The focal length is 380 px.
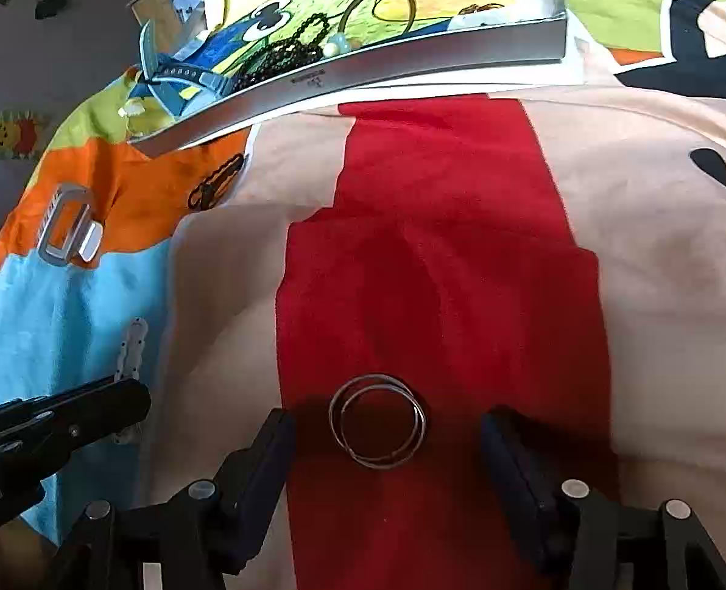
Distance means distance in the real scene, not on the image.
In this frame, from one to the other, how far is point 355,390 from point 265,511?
4.6 centimetres

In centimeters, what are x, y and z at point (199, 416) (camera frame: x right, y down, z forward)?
(-6.2, 4.4, 12.7)

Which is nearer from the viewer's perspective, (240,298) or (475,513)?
(475,513)

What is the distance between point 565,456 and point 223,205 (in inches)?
8.93

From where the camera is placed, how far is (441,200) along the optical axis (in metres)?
0.177

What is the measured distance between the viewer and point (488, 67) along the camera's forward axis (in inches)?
7.88

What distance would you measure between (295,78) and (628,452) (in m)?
0.261

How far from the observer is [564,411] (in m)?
0.091

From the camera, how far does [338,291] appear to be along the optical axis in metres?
0.130

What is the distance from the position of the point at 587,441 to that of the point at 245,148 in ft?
0.883

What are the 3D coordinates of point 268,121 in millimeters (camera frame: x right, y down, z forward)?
(-72, -130, 253)

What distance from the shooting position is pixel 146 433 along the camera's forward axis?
0.138 metres

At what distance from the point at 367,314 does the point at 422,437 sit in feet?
0.141

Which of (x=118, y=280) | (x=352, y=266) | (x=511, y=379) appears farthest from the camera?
(x=118, y=280)

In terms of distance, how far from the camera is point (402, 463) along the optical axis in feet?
0.329

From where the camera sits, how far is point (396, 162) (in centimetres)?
20.0

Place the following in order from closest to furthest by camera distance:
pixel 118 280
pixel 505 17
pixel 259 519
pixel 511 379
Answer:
pixel 259 519 < pixel 511 379 < pixel 505 17 < pixel 118 280

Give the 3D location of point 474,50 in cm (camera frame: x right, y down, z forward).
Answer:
(6.4, -14.9, 18.4)

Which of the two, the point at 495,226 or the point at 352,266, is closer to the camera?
the point at 352,266

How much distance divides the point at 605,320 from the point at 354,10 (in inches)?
11.96

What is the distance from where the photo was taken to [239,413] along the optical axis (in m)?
0.118

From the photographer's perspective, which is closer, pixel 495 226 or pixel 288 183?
pixel 495 226

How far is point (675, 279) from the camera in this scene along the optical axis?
9.9 cm
